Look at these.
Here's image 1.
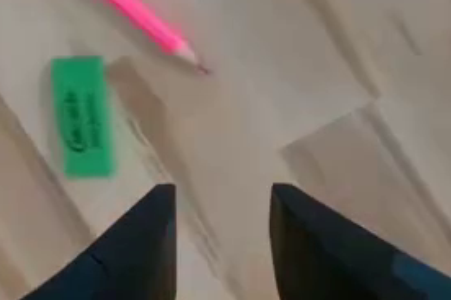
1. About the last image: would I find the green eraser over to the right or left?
Left
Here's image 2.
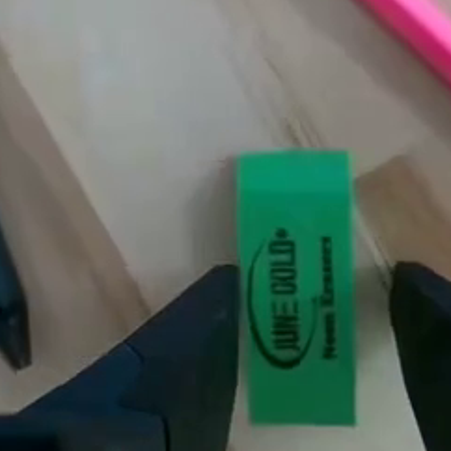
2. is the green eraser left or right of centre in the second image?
Right
